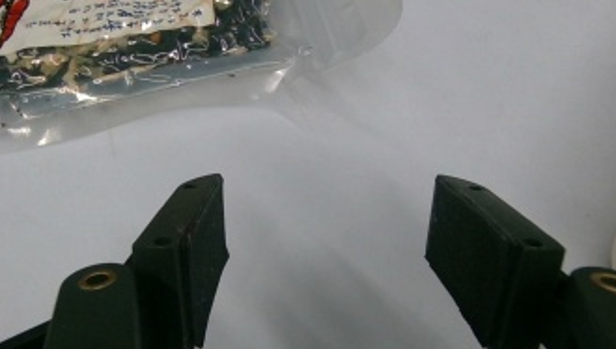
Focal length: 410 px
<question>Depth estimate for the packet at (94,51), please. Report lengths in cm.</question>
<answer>Estimated at 16.5 cm.</answer>
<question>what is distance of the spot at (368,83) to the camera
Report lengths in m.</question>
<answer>It's 0.177 m away.</answer>
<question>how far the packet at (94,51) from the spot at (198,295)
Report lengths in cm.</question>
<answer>Around 13.4 cm, point to point.</answer>
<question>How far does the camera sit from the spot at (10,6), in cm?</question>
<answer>Roughly 17.7 cm from the viewpoint.</answer>
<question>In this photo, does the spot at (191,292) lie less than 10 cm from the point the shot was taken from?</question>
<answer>yes</answer>
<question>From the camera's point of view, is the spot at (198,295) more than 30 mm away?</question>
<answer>yes</answer>
